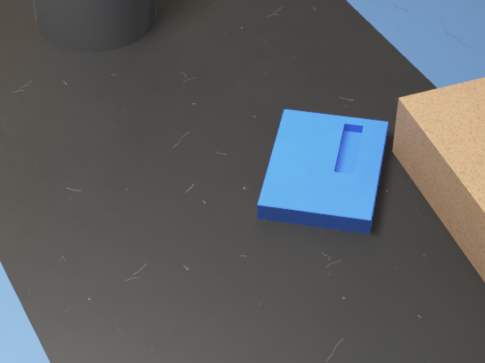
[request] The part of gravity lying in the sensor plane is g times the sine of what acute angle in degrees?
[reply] 48°
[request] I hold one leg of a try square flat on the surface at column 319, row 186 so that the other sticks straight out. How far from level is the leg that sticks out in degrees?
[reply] 90°
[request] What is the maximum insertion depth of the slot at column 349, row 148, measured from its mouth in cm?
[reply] 0.6 centimeters
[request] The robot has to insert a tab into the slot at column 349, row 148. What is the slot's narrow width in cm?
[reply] 1.2 centimeters
